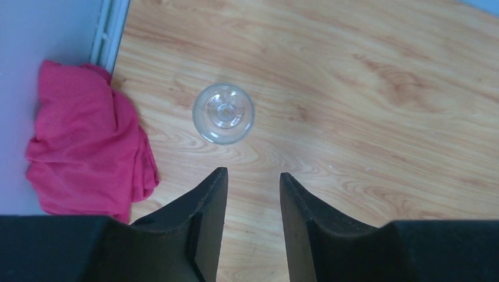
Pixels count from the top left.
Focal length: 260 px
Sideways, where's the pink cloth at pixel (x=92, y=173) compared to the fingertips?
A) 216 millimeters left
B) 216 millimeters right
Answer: A)
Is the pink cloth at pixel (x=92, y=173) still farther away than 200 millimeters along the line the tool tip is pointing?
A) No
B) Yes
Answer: A)
